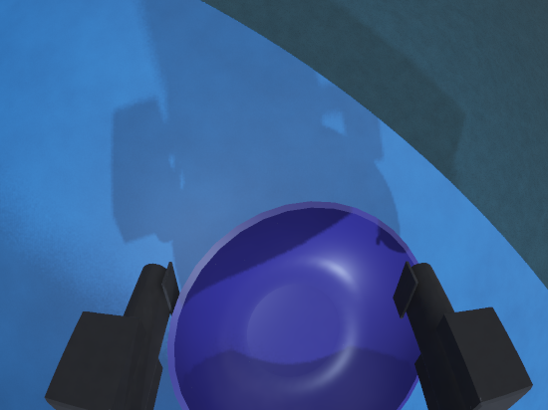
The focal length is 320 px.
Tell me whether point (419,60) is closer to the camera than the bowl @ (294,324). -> No.
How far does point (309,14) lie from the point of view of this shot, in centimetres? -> It's roughly 109.0 centimetres from the lens.
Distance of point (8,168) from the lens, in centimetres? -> That's 14.4 centimetres.
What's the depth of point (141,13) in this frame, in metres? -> It's 0.179 metres away.
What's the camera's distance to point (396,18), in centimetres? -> About 122.7 centimetres from the camera.
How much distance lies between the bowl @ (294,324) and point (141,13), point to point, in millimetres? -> I'd say 223 millimetres.
